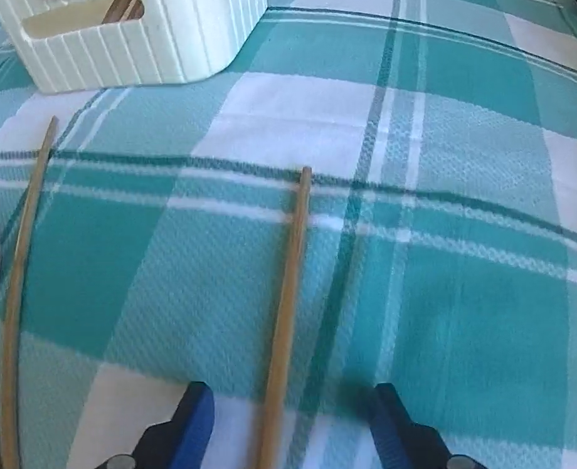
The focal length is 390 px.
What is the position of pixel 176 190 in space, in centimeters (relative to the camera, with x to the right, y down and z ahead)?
(-5.0, -2.0, 16.8)

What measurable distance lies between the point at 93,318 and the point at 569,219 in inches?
8.59

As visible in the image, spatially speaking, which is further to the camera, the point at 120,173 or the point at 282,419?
the point at 120,173

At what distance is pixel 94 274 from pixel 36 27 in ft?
0.560

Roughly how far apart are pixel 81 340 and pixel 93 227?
0.177ft

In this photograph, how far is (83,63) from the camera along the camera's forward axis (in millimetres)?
203

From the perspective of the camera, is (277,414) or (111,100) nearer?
(277,414)

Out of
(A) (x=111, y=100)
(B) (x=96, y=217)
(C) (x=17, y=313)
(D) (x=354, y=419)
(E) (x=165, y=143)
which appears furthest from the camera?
(A) (x=111, y=100)

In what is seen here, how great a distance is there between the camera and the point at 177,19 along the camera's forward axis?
0.175m

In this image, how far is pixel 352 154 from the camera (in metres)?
0.174

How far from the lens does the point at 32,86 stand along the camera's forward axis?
0.803 feet

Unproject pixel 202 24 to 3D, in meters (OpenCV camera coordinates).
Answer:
(-0.046, -0.116, 0.185)

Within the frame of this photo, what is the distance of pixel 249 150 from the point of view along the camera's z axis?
0.179 m

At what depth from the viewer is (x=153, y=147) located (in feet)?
0.612

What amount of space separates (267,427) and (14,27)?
0.891ft

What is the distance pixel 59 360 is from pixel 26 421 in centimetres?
3.0

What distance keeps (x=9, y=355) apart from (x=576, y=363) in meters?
0.233

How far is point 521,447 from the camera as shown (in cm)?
10.2

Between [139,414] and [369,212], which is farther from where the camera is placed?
[369,212]

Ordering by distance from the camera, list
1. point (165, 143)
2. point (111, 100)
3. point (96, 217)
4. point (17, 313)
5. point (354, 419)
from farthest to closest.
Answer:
point (111, 100)
point (165, 143)
point (96, 217)
point (17, 313)
point (354, 419)

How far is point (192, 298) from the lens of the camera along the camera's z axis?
141 millimetres

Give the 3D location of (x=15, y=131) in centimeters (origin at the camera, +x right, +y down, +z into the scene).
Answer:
(-18.8, -7.9, 21.3)

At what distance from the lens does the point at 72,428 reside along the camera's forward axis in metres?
0.114
